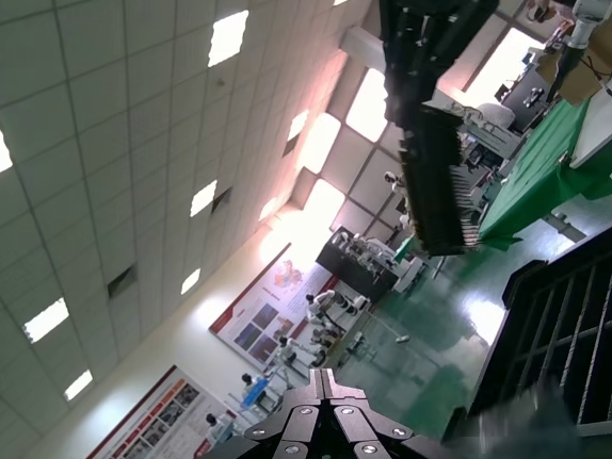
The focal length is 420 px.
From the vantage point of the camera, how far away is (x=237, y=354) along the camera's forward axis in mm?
8425

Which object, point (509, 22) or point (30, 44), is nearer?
point (30, 44)

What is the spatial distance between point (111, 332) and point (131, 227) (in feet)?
7.80

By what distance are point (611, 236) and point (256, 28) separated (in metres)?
5.12

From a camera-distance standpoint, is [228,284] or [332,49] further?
[228,284]

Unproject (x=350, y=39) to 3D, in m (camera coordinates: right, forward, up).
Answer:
(0.754, 7.131, 3.244)

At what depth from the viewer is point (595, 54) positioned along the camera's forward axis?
1.72 m

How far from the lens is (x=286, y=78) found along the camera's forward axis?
6.42 m

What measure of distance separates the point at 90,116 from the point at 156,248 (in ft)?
9.61

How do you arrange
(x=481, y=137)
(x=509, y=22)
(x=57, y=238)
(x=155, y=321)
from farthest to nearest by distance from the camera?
(x=155, y=321)
(x=509, y=22)
(x=481, y=137)
(x=57, y=238)

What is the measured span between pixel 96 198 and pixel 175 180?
127.9cm

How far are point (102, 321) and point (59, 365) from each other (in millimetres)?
820

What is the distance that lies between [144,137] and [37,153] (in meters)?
1.20

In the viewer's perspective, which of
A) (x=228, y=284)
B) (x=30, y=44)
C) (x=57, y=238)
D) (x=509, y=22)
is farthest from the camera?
(x=228, y=284)

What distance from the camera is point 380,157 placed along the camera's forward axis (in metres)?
8.67

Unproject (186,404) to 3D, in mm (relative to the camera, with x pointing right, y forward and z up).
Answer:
(-2172, 7516, -3163)

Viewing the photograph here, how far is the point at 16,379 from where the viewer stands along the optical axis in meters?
5.22

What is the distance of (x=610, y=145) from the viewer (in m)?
1.56

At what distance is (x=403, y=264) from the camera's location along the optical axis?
23.276 ft

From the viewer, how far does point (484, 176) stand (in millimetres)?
6457

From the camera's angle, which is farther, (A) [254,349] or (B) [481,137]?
(A) [254,349]

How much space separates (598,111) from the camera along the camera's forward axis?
1680mm

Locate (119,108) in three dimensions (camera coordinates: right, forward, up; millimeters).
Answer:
(-1741, 3889, 1136)
